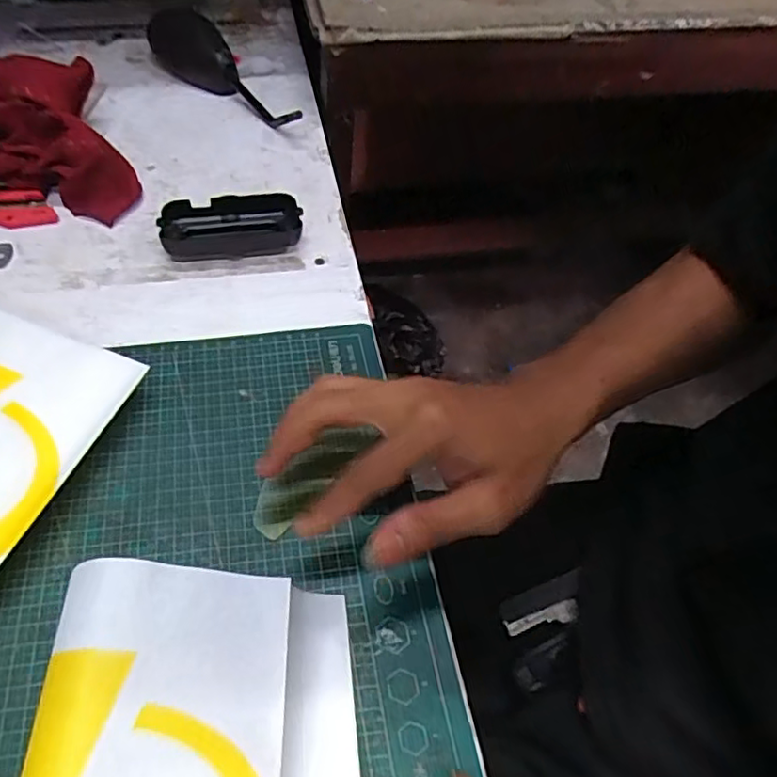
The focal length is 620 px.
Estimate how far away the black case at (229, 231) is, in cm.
50.2
